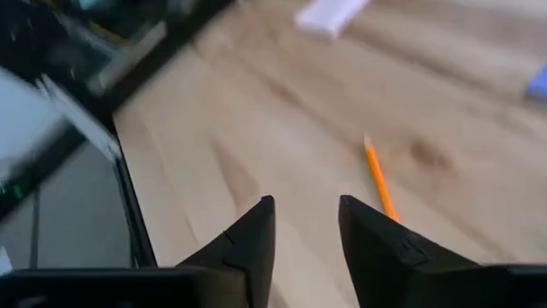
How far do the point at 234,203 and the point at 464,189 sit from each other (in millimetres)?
200

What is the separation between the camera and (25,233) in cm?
47.6

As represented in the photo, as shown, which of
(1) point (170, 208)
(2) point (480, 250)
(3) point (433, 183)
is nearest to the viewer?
(2) point (480, 250)

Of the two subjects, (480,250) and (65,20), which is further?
(65,20)

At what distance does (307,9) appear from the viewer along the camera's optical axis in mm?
397

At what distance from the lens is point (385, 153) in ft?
0.795

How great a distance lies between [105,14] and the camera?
0.445m

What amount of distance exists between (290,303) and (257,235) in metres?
0.175

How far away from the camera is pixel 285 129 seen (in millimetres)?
311

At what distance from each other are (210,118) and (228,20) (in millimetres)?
218

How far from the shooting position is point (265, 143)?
0.316 m

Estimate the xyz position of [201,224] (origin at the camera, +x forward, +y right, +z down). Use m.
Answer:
(0.302, -0.075, 0.073)

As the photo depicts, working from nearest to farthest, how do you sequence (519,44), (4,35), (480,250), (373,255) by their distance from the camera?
(373,255), (480,250), (519,44), (4,35)

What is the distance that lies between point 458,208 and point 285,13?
35.3 cm

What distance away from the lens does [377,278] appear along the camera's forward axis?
2.86 inches

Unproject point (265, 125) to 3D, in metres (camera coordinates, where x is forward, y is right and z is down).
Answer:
(0.330, -0.008, -0.032)

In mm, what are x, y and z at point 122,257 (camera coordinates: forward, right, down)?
(337, -174, 119)

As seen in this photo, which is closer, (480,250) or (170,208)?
(480,250)

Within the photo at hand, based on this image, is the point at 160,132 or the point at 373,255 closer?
the point at 373,255

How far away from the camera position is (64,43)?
0.447 metres

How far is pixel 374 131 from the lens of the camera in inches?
10.14

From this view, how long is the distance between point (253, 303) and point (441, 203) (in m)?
0.186
